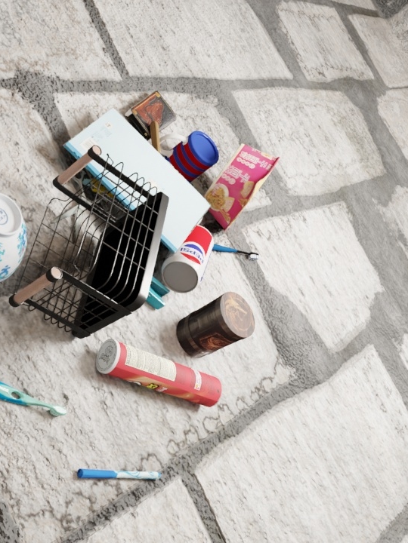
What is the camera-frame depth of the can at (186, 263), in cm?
119.3
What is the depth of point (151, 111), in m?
1.356
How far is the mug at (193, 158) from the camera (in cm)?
133.7
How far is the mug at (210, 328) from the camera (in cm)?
115.6
